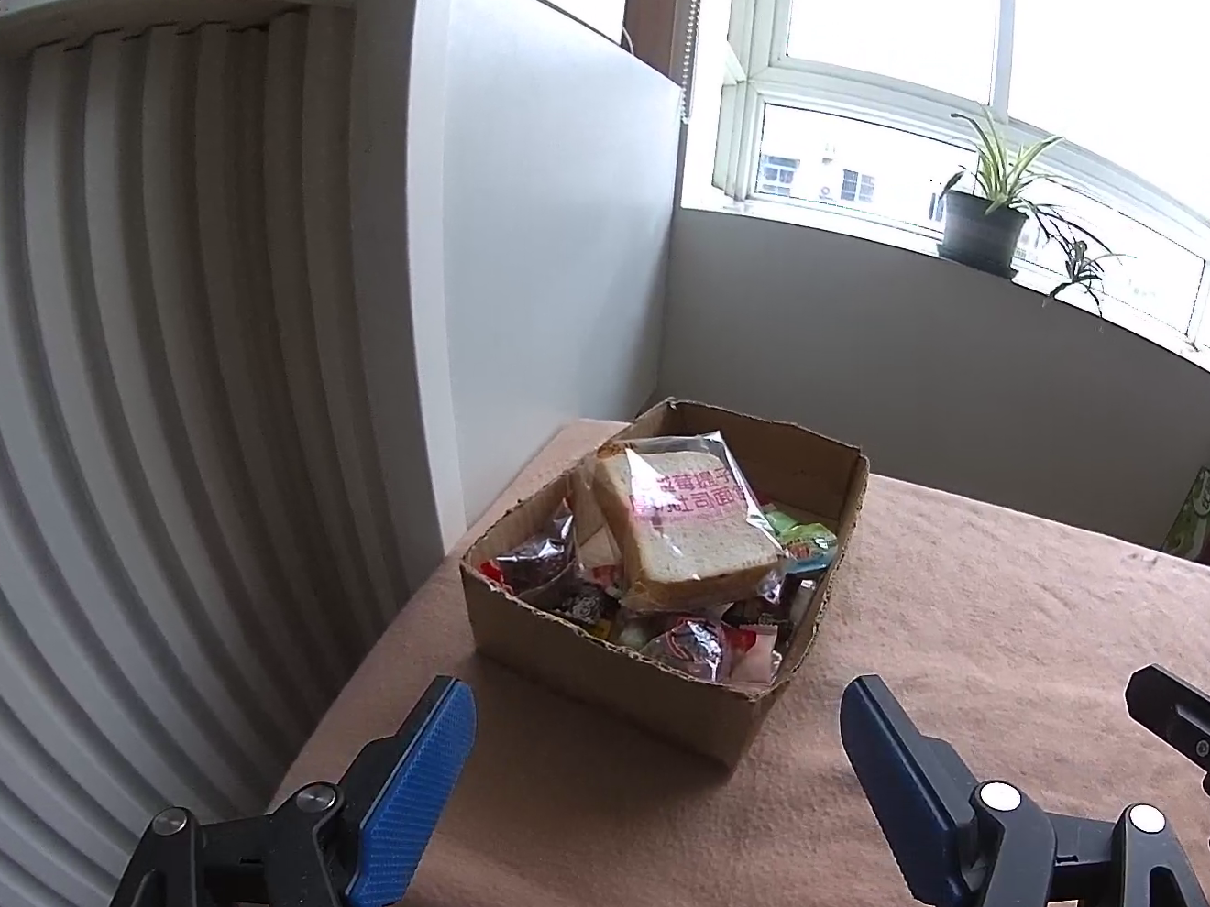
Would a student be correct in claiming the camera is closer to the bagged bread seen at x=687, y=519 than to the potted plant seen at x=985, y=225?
yes

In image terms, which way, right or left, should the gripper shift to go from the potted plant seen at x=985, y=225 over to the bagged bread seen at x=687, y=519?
left

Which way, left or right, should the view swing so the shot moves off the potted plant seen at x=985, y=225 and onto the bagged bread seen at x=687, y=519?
left

